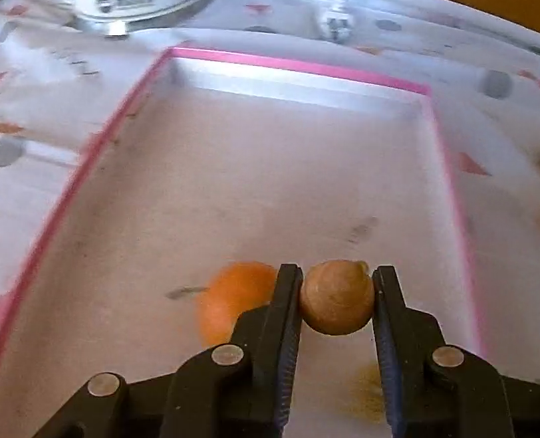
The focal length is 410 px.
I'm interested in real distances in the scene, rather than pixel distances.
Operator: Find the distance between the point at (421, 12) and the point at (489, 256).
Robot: 32.2 cm
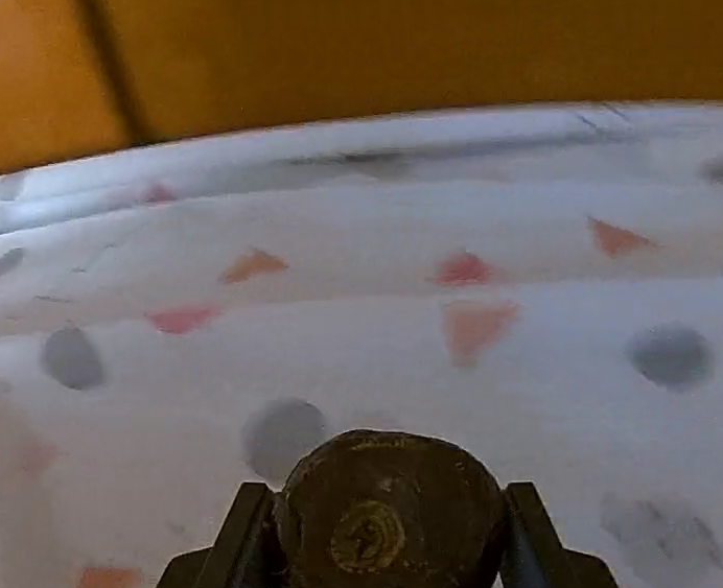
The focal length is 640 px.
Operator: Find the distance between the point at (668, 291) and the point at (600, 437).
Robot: 5.7 cm
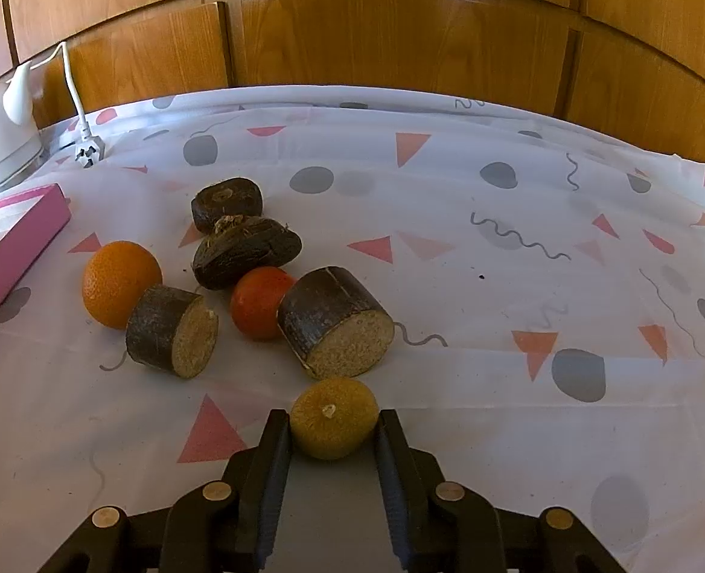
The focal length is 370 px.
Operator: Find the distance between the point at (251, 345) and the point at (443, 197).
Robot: 16.1 cm
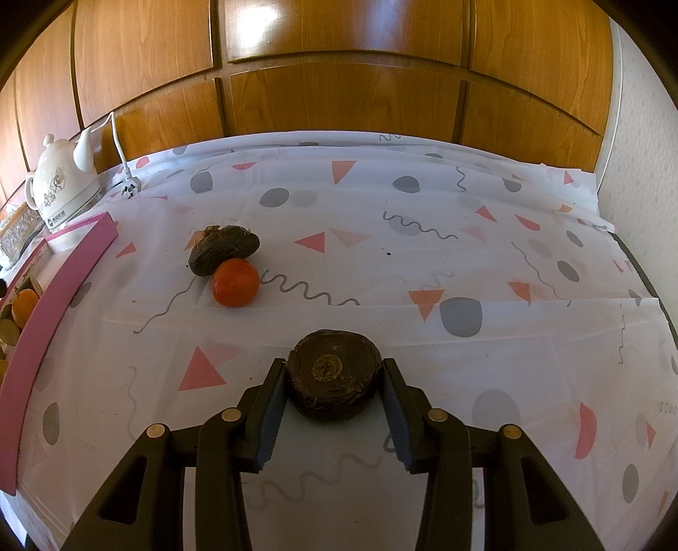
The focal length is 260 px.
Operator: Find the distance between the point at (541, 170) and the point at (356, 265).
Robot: 41.1 cm
